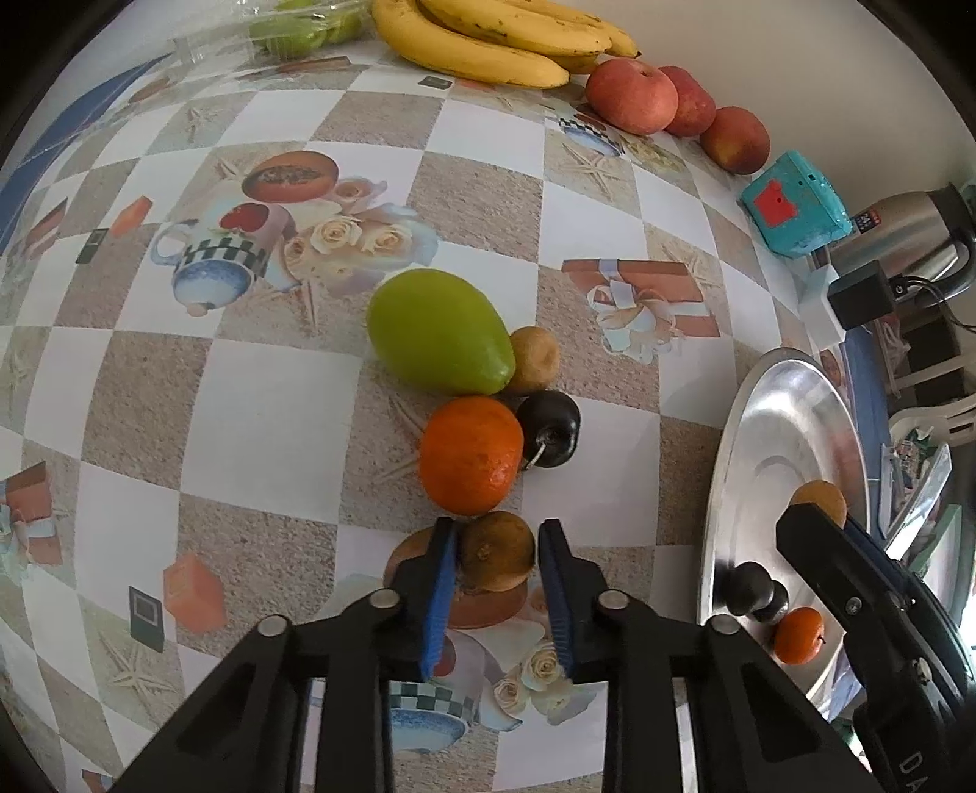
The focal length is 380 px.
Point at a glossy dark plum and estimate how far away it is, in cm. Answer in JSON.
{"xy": [549, 419], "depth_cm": 12.3}
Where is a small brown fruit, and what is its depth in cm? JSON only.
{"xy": [498, 549], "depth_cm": 11.2}
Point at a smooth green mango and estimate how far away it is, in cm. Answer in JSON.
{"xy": [440, 333], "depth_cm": 10.9}
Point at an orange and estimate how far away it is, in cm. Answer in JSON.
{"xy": [470, 455], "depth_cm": 10.5}
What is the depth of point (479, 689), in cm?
12.0
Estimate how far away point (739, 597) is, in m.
0.14
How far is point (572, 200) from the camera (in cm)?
17.6
